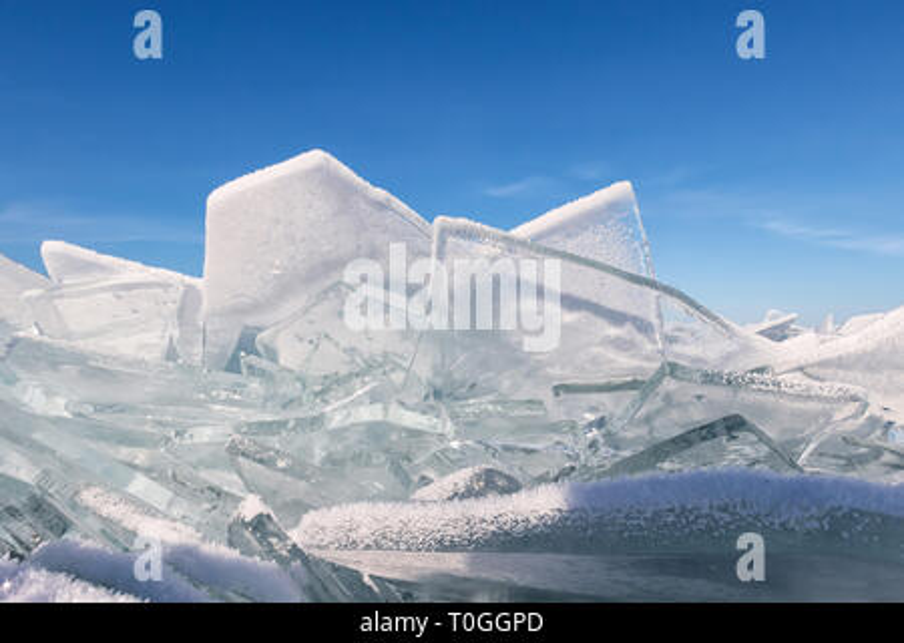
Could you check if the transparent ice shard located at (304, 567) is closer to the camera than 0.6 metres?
No.
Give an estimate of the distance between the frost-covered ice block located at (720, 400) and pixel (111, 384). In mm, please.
1550 millimetres.
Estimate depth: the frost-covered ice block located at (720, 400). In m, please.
1.687 metres.
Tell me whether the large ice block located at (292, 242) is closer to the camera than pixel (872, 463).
No.
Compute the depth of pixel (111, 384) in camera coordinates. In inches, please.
83.5 inches.
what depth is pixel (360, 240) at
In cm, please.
259.0 centimetres.
